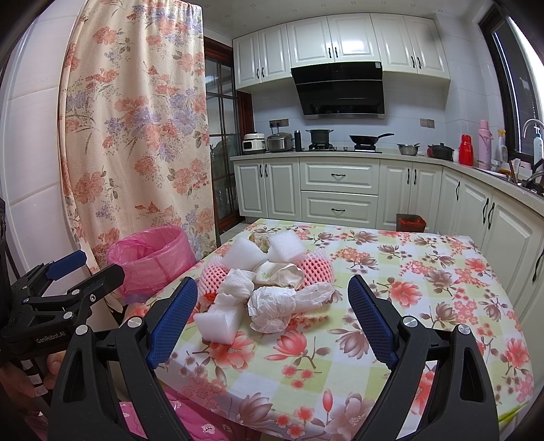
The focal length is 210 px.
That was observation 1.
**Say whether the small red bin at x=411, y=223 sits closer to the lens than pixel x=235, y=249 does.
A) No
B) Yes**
A

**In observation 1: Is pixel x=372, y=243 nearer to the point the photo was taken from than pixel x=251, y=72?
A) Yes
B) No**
A

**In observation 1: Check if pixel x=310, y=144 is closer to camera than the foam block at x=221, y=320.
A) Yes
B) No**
B

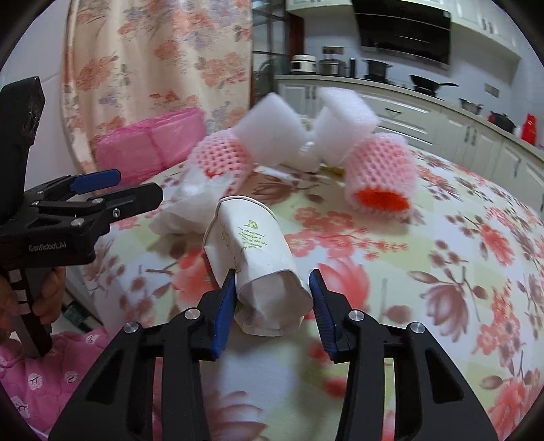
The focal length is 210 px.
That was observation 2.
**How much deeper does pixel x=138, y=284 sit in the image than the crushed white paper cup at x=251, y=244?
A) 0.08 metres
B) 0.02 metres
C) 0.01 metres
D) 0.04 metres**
D

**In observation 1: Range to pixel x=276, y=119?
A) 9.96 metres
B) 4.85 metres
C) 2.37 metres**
C

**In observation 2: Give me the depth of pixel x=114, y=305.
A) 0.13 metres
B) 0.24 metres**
A

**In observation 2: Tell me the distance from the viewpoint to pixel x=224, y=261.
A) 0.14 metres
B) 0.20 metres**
A

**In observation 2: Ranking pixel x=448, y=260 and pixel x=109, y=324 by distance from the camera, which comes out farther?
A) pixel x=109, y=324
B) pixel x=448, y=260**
B

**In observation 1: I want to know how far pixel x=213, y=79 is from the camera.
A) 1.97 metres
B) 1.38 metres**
A

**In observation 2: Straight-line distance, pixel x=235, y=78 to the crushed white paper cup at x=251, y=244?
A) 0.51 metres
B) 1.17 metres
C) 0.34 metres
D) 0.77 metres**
D

